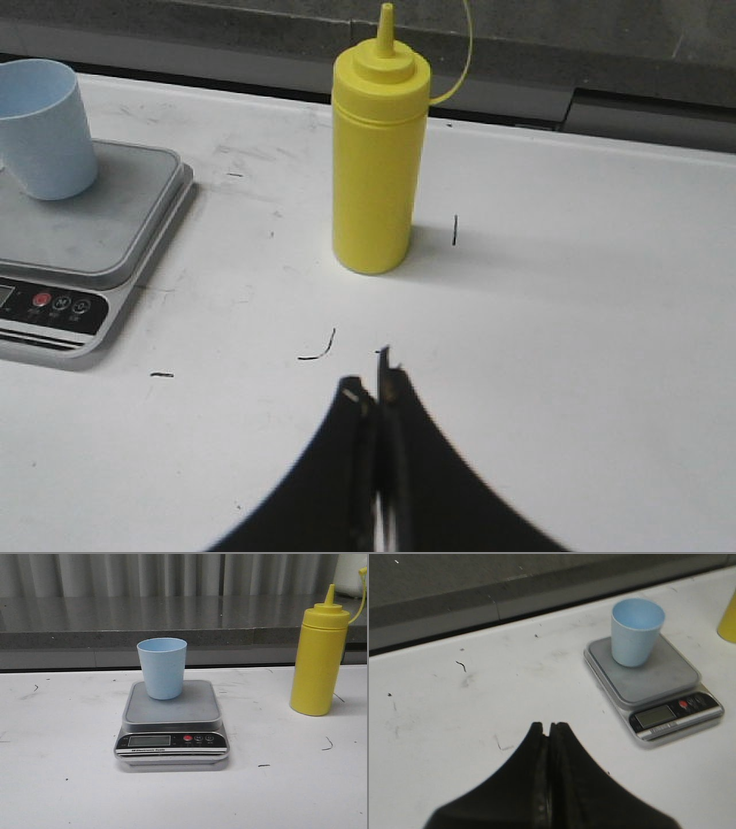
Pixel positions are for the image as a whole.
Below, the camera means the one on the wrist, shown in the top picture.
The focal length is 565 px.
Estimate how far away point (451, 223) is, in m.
0.501
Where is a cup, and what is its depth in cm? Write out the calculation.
Pixel: (45, 127)
Edge pixels: (49, 60), (49, 201)
Size in the image = 201 - 60 = 141 px
Actual size ≈ 10.2 cm
Distance from the camera = focal length · actual size / size in the image = 565 · 10.2 / 141 = 40.9 cm
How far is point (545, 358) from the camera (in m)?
0.410
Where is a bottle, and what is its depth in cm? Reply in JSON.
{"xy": [378, 156], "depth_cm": 36.4}
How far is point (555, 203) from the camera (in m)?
0.523
